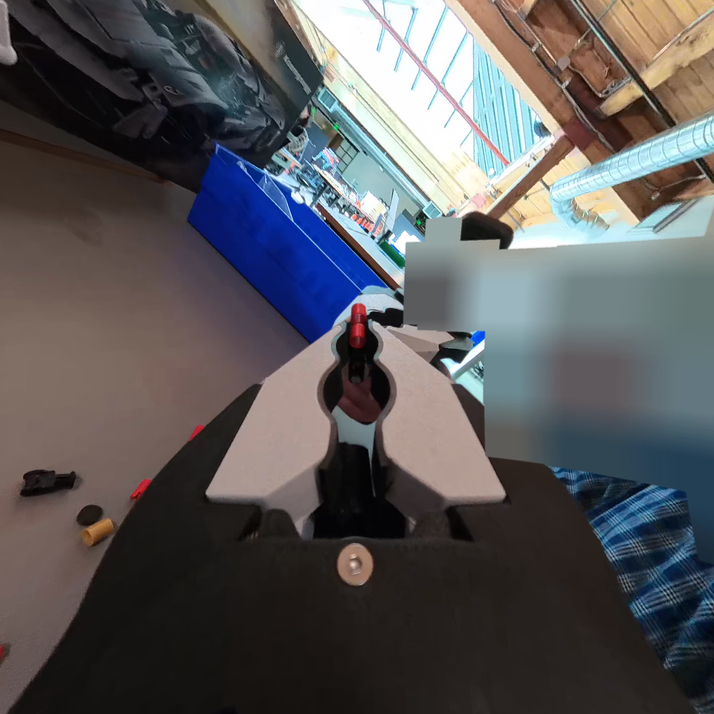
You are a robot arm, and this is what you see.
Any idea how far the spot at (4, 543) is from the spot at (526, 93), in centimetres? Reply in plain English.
The straight-line distance between the spot at (4, 543) and the spot at (526, 93) is 475.0 centimetres.
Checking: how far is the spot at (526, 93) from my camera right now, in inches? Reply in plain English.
The depth of the spot at (526, 93) is 128.7 inches.
